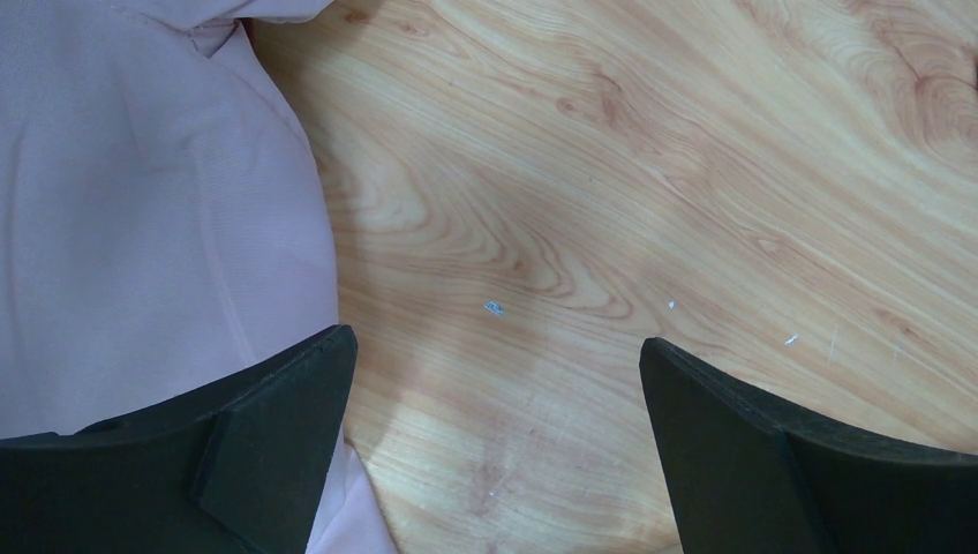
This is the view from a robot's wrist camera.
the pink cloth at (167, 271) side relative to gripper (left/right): Left
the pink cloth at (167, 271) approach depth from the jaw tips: 0.017m
